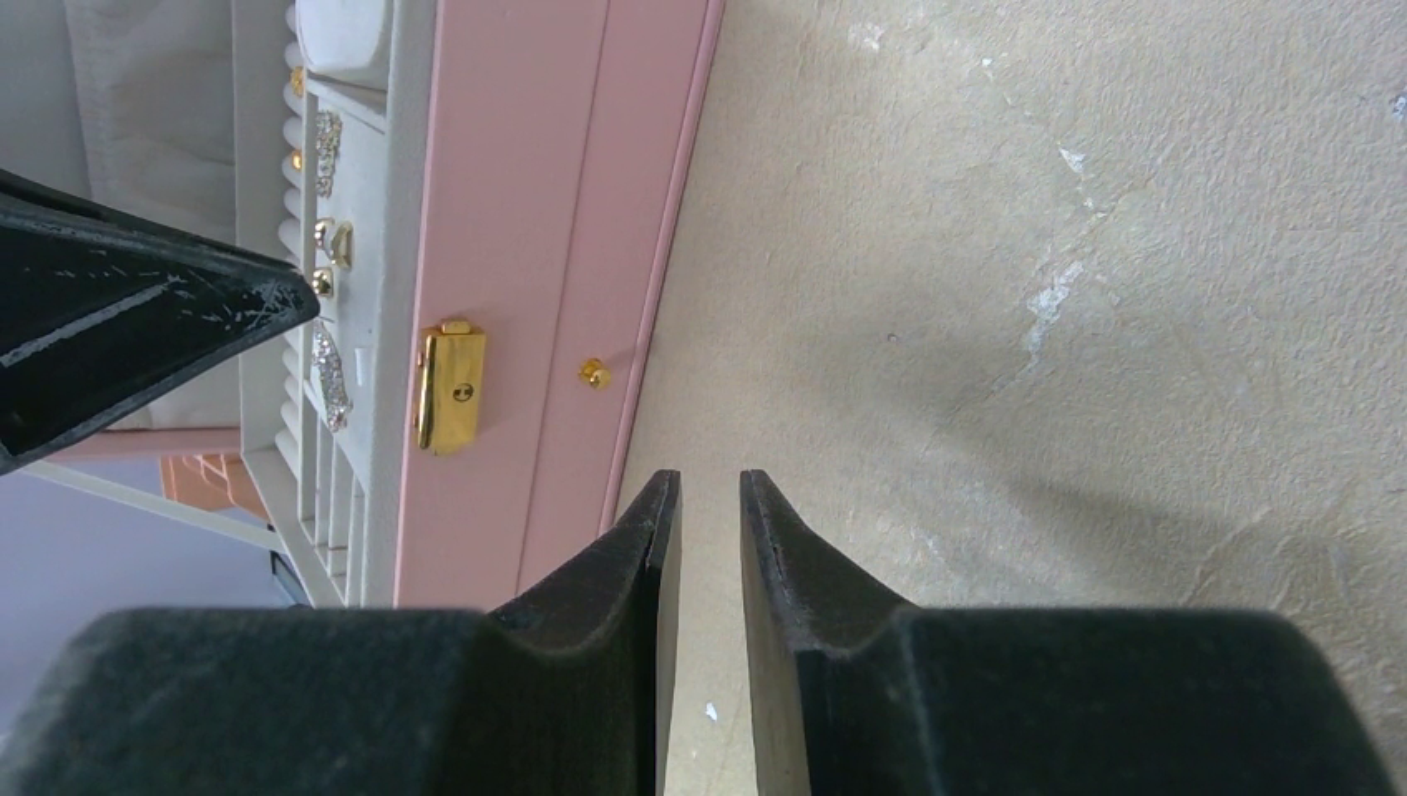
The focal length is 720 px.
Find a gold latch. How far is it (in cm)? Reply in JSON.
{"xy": [448, 387], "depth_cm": 18.8}
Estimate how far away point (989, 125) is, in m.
0.147
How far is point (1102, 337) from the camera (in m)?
0.136
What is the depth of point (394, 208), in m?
0.168
